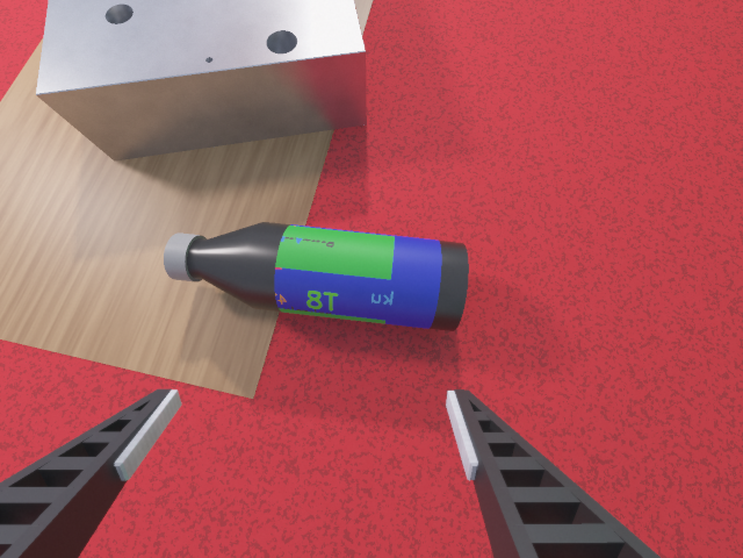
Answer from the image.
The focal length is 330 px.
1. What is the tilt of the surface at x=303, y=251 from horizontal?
5°.
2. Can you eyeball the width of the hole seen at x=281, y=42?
2 cm.
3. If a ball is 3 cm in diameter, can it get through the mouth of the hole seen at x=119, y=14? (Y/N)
N.
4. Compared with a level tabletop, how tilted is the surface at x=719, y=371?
0°.
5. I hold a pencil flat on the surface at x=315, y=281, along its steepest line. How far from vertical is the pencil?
62°.
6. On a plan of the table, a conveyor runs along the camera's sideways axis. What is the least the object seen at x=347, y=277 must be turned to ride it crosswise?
85°.
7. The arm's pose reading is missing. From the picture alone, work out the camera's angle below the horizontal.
74°.
